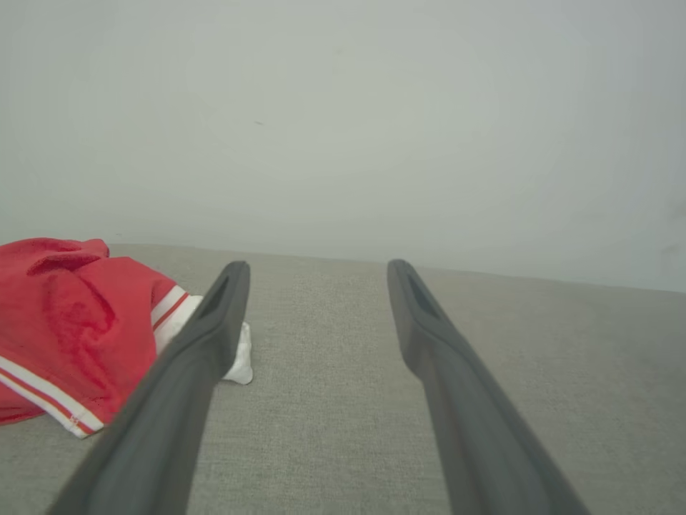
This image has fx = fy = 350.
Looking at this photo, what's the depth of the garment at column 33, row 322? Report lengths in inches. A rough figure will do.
8 inches
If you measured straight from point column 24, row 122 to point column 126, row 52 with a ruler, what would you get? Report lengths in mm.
221 millimeters
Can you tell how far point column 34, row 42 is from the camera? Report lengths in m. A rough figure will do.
0.49 meters
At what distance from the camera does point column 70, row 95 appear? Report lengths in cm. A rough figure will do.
53 centimeters
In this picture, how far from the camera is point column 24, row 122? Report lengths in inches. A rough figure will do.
21 inches
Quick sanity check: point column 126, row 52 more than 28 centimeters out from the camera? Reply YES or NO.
YES
